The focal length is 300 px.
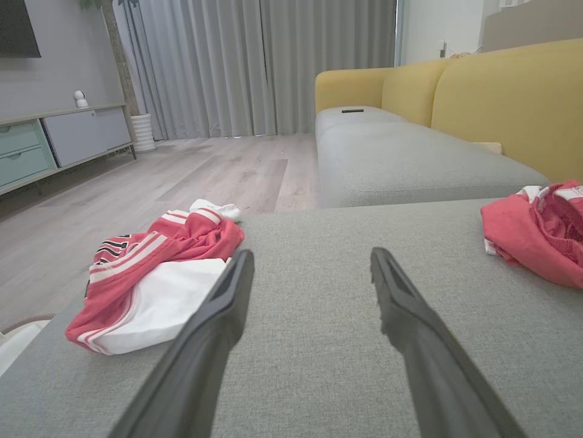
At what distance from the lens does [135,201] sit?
1835 millimetres

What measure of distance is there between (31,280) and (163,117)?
10.752 feet

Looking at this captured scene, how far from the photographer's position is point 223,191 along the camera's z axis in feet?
6.133

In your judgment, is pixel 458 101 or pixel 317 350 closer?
pixel 317 350

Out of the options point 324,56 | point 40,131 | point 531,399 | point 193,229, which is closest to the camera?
point 531,399

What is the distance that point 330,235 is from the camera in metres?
0.418

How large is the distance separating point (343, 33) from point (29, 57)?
2935mm

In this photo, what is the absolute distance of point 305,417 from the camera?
200 mm

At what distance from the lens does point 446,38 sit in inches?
81.78

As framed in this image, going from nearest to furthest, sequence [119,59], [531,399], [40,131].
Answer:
[531,399], [40,131], [119,59]

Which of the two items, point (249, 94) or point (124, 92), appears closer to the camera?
point (124, 92)

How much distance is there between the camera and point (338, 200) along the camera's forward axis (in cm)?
80.4

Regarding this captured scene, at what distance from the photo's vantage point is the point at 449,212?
45.2cm

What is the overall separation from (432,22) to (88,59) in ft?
10.135

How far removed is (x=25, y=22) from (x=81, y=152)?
3.165 feet

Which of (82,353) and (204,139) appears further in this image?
(204,139)

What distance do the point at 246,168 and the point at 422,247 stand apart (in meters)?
2.129

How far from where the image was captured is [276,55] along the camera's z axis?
3556 millimetres

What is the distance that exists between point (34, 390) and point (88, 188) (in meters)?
2.282

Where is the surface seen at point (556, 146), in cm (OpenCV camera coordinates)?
(72.1, -20.0, 74.9)

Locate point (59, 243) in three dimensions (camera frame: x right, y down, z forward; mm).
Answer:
(-1054, 112, 1379)

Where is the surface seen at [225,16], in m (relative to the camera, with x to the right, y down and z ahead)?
(-0.739, -2.279, 3.434)

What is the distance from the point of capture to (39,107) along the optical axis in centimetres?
235.2
